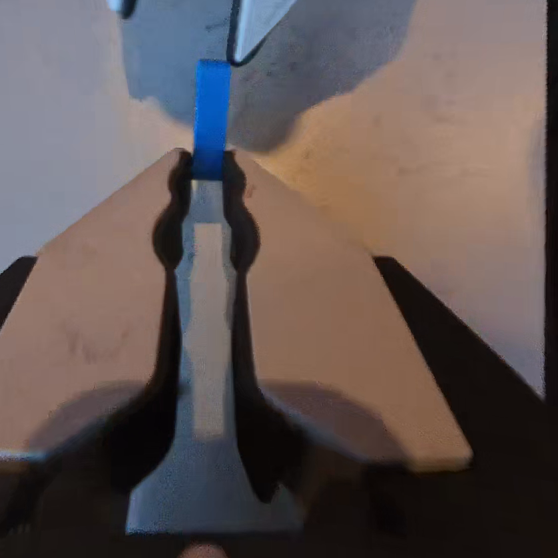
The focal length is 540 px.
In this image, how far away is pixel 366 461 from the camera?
0.228 feet

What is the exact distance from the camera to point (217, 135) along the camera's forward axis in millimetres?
134

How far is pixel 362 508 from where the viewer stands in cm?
6.4

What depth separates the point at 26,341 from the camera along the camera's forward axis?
0.251 feet

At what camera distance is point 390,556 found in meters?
0.058

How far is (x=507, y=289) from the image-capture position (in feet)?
0.579

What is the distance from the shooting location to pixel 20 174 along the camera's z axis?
0.158m
